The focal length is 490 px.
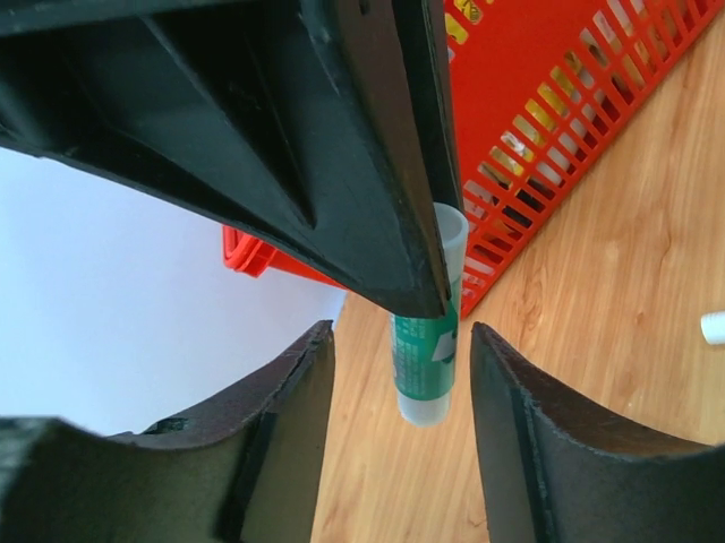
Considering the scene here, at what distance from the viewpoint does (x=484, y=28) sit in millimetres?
329

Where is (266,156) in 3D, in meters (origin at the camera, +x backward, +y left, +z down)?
(-0.084, 0.016, -0.019)

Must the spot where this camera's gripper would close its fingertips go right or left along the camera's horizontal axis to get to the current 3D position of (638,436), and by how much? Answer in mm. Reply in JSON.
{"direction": "right", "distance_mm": 29}

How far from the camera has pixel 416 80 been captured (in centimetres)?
10.0

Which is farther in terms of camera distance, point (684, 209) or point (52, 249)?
point (52, 249)

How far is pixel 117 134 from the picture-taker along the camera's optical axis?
94 mm

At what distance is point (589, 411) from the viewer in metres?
0.083

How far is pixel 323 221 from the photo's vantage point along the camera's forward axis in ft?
0.322

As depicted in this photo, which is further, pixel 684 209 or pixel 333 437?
pixel 333 437

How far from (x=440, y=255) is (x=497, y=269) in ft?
1.231

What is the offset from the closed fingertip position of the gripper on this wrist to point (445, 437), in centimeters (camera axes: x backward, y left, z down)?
(-30.2, -6.6, 13.6)

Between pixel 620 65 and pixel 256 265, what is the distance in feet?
1.084

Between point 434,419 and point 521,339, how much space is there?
0.292 m

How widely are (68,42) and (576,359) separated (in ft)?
1.234

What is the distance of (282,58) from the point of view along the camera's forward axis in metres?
0.074

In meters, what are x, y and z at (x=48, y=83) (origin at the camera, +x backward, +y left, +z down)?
(-0.083, 0.050, -0.030)

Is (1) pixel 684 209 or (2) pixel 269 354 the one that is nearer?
(1) pixel 684 209

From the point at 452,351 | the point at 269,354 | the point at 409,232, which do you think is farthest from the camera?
the point at 269,354

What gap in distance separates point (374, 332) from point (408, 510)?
0.229m

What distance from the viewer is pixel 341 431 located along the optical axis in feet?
1.943

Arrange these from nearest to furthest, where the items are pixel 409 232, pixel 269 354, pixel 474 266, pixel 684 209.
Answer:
pixel 409 232 < pixel 684 209 < pixel 474 266 < pixel 269 354

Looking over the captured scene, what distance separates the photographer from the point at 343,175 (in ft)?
0.288

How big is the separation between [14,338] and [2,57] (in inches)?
22.86

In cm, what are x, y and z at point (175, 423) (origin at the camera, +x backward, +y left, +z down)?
(-7.8, 2.9, 2.4)

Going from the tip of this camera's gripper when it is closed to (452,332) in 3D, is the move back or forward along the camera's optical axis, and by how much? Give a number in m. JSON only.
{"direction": "back", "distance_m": 0.018}

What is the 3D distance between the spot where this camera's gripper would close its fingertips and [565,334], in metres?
0.288

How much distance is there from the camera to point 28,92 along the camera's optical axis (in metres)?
0.081
